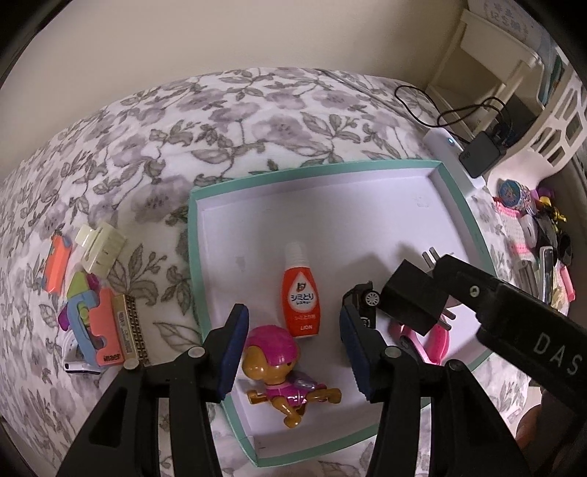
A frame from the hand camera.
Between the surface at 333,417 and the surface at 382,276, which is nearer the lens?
Closer: the surface at 333,417

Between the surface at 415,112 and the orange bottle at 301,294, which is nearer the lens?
Closer: the orange bottle at 301,294

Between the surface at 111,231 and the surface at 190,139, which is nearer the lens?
Closer: the surface at 111,231

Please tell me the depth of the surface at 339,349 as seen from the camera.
That's 17 centimeters.

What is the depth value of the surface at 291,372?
15 centimeters from the camera.

